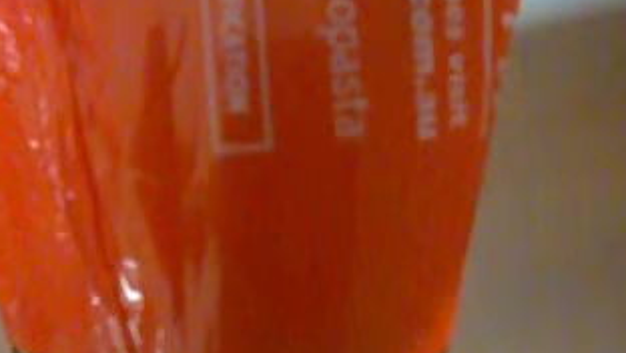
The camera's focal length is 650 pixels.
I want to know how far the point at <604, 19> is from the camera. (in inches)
Around 15.2 in.

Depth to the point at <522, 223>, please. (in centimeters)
Close to 35.1 cm.

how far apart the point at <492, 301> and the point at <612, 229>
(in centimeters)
approx 7.3 cm

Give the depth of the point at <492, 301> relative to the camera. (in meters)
It's about 0.339 m away.

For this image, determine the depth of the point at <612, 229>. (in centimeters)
Around 34.5 cm.

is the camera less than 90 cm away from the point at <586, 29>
Yes.

